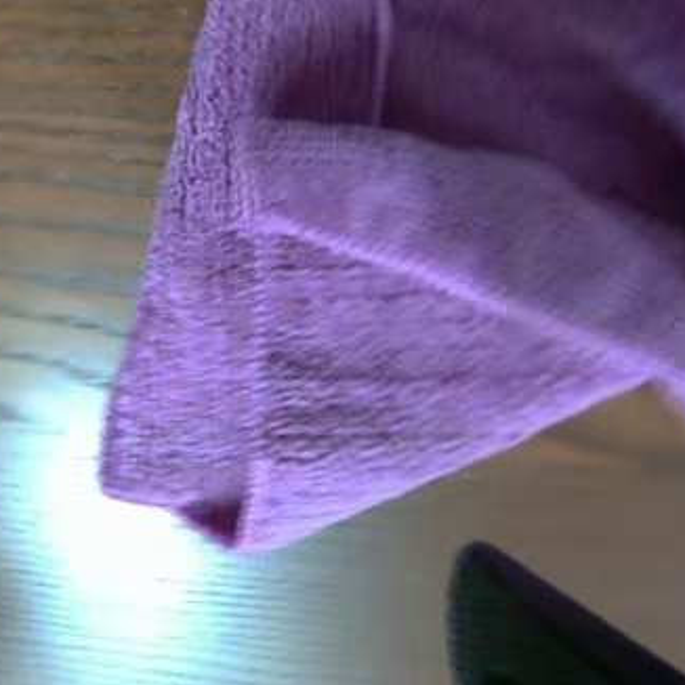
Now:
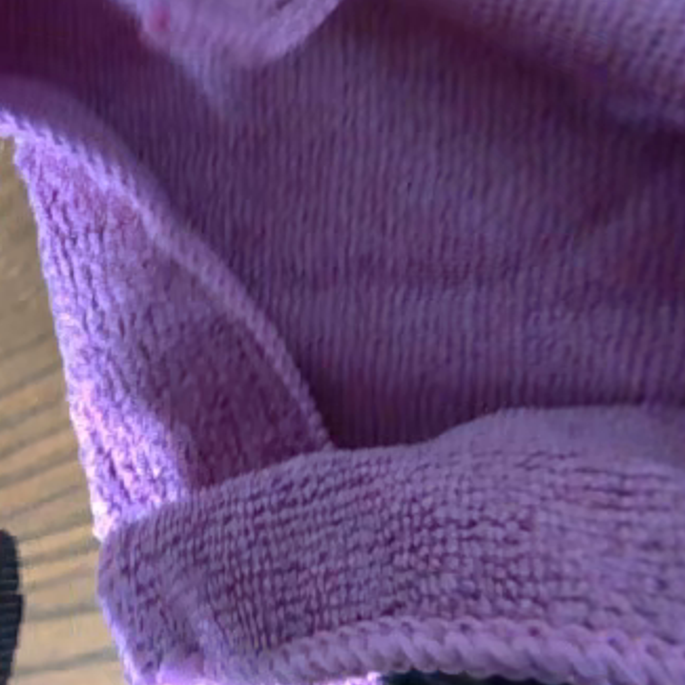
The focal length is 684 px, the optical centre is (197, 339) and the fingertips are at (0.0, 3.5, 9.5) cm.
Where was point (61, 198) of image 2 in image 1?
out of view
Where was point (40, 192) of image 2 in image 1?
out of view
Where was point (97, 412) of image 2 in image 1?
[242, 23]
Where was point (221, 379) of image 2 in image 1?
[339, 49]
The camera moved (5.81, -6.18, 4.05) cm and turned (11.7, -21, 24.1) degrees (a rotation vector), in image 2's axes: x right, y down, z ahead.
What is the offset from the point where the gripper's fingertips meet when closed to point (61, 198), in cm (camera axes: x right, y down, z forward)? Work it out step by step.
In image 1: out of view, so can't triangulate
Depth ≈ 12.4 cm
Right of the camera = (x - centre x) × depth / focal length = (61 - 197) × 12.4 / 684 = -2.5 cm
Down from the camera = (y - centre y) × depth / focal length = (198 - 339) × 12.4 / 684 = -2.6 cm
From the fingertips = (right, down, depth) - fingertips = (-2.5, -2.6, 12.4) - (0.0, 3.5, 9.5) = (-2.5, -6.1, 2.9) cm
Is that point where the fingertips would close? no
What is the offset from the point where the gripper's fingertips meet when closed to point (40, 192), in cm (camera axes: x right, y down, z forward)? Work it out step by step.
In image 1: out of view, so can't triangulate
Depth ≈ 12.6 cm
Right of the camera = (x - centre x) × depth / focal length = (40 - 197) × 12.6 / 684 = -2.9 cm
Down from the camera = (y - centre y) × depth / focal length = (192 - 339) × 12.6 / 684 = -2.7 cm
From the fingertips = (right, down, depth) - fingertips = (-2.9, -2.7, 12.6) - (0.0, 3.5, 9.5) = (-2.9, -6.2, 3.1) cm
Is that point where the fingertips would close? no
